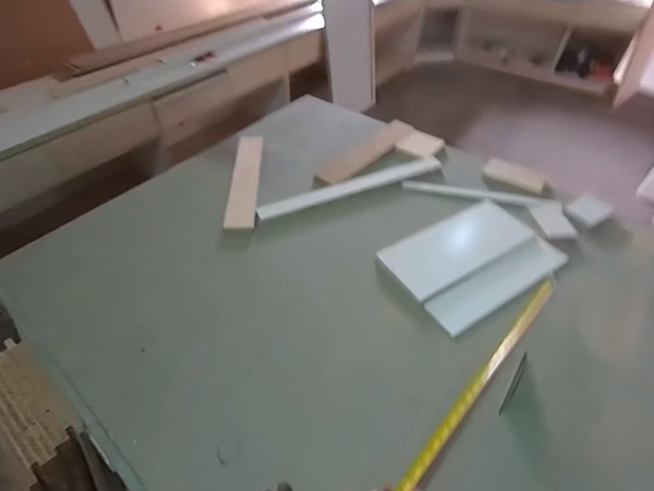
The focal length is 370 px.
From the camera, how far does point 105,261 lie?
1322 mm

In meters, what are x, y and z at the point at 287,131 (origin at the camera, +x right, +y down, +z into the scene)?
(-0.145, -0.414, 1.314)

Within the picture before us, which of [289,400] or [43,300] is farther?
[43,300]

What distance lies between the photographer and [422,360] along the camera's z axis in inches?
30.36

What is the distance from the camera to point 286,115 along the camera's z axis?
4.292 feet

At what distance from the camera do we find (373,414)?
73.9cm

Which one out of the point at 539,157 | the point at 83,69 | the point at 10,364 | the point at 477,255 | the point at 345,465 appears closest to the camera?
the point at 345,465

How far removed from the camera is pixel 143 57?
230.3 centimetres

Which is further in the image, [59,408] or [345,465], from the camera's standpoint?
[59,408]

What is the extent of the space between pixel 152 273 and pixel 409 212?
3.472 feet

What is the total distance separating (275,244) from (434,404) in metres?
0.521

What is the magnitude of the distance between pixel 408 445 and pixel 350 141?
104.9 cm

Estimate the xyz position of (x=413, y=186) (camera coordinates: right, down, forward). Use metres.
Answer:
(0.262, -0.184, 1.144)

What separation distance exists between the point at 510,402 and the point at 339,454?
1.066 feet

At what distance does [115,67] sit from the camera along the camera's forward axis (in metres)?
2.167

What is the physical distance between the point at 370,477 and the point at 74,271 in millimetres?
1130

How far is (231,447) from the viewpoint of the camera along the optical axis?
2.187 ft

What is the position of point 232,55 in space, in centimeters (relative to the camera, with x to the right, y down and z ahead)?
(-58.4, -117.9, 219.2)

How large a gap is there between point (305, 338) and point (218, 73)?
1.968 meters

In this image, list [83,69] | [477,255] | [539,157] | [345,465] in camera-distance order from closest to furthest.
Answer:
[345,465], [477,255], [83,69], [539,157]

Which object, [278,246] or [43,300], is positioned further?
[43,300]

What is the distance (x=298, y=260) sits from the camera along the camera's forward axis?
1.004m

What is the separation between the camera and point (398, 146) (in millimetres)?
1274
